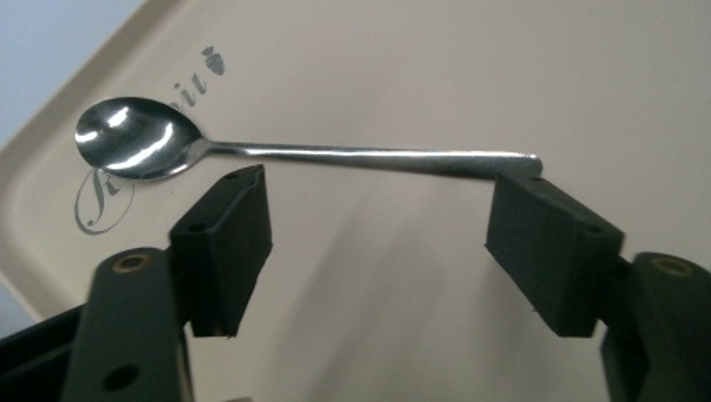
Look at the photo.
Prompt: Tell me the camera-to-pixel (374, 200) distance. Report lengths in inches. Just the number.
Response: 5.6

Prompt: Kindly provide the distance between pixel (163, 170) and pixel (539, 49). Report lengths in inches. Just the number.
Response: 6.6

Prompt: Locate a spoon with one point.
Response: (336, 154)

